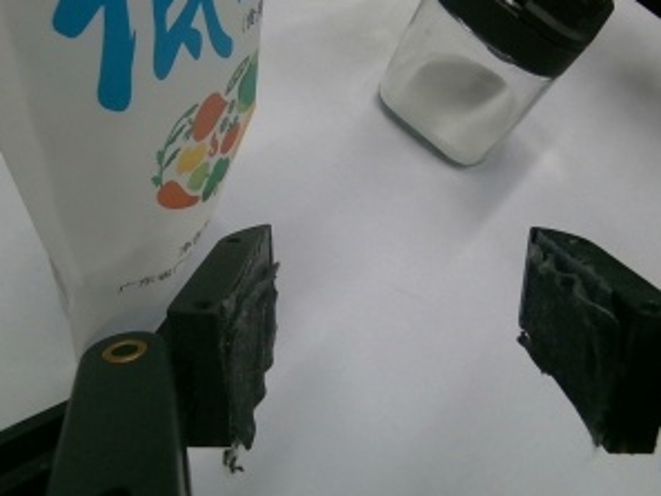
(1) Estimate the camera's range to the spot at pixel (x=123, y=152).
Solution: 9.9 cm
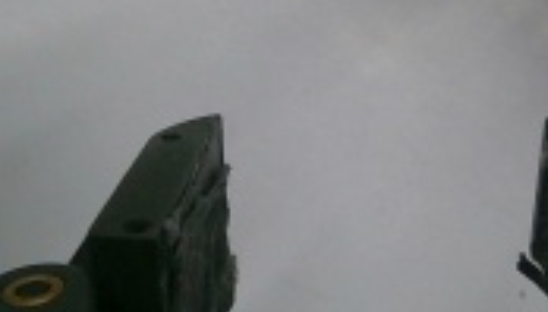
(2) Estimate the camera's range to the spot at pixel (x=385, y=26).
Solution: 22.2 cm
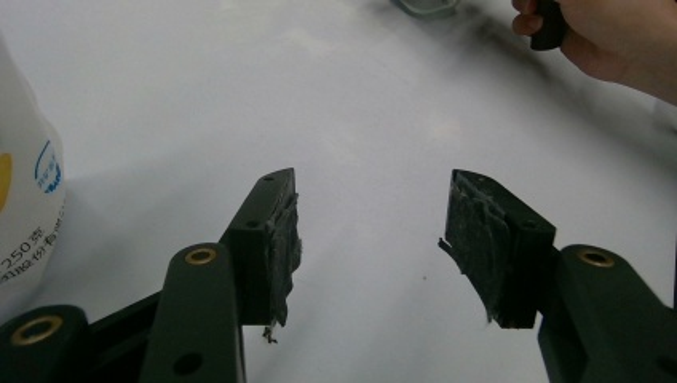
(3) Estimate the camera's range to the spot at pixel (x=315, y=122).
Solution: 21.2 cm
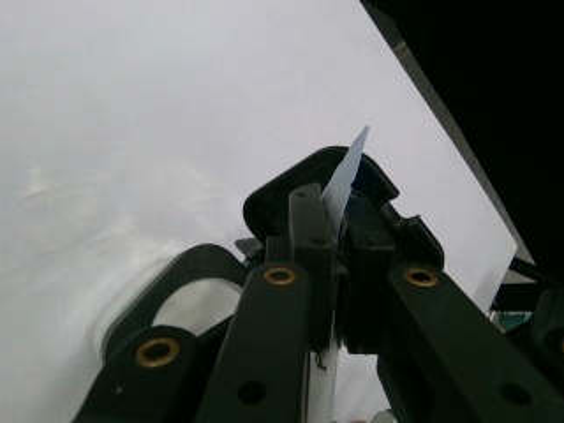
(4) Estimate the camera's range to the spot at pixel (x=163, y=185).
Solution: 25.9 cm
